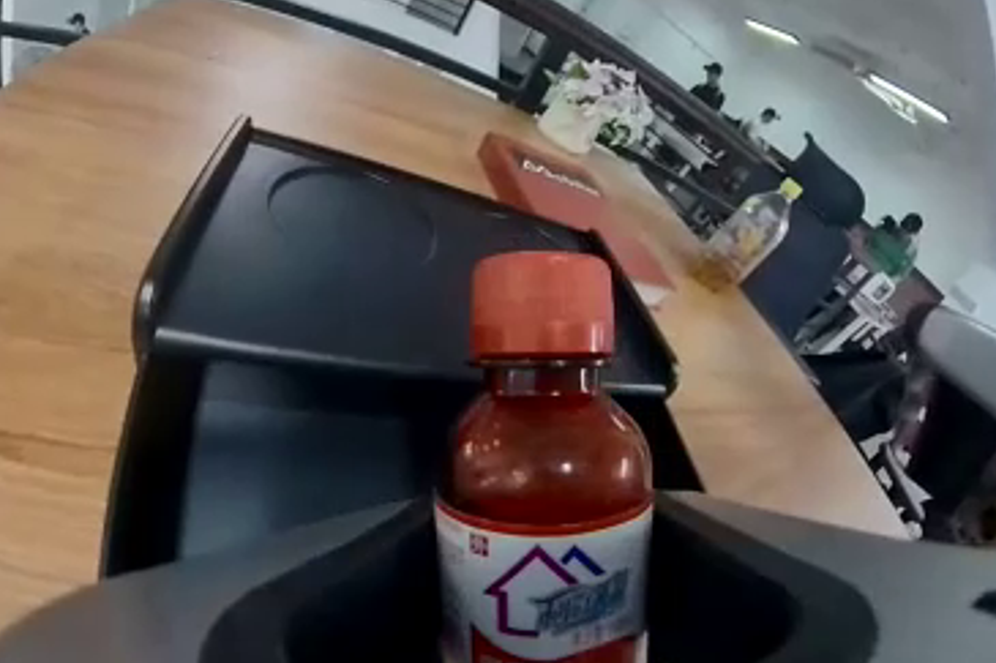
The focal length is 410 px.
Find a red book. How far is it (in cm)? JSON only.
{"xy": [538, 181], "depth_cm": 45.3}
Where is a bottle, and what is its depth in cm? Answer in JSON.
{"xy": [544, 492], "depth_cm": 7.1}
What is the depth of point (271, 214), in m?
0.162
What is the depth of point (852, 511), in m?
0.365
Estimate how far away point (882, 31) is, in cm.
350.5
